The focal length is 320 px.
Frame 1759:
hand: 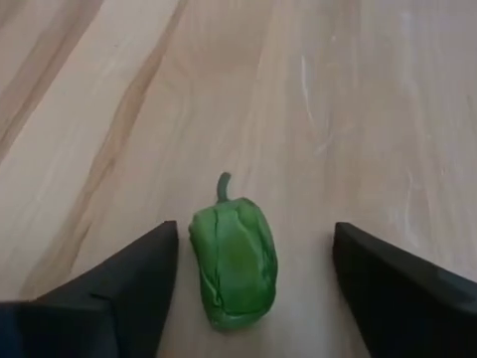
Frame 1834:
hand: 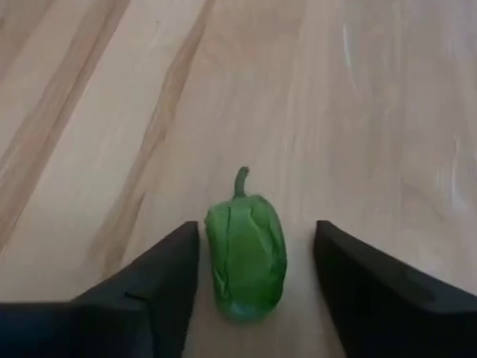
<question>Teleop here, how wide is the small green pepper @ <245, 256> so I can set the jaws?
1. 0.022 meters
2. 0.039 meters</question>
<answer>1</answer>
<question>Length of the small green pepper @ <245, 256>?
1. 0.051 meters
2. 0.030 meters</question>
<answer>1</answer>
